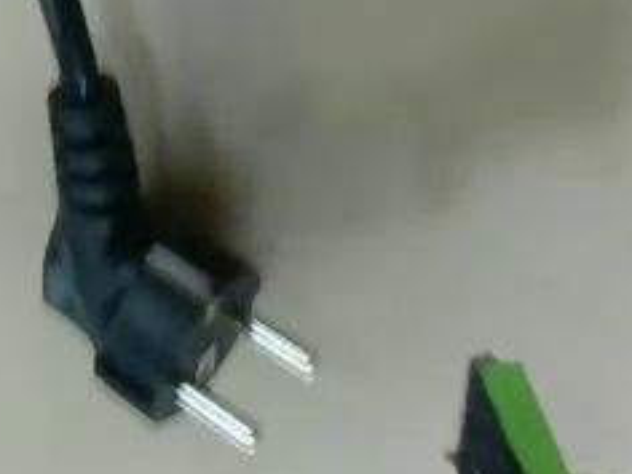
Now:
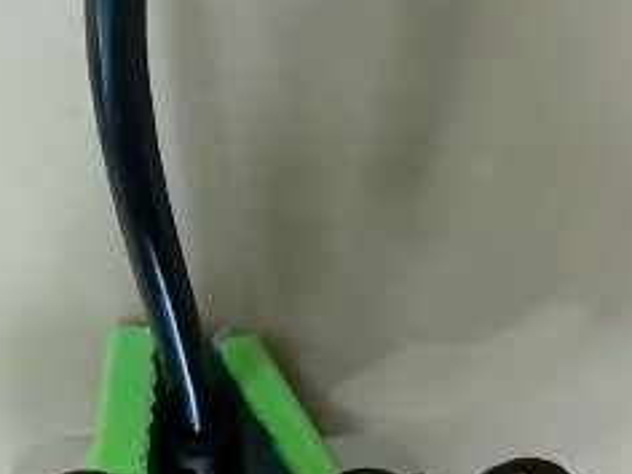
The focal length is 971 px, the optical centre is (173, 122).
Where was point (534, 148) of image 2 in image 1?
out of view
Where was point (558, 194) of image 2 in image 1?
out of view
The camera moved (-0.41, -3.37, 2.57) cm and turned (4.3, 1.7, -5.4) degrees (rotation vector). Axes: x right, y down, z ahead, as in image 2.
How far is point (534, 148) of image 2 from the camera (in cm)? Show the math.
In image 1: out of view, so can't triangulate
Depth ≈ 13.2 cm
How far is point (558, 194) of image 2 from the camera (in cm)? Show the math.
In image 1: out of view, so can't triangulate
Depth ≈ 13.4 cm
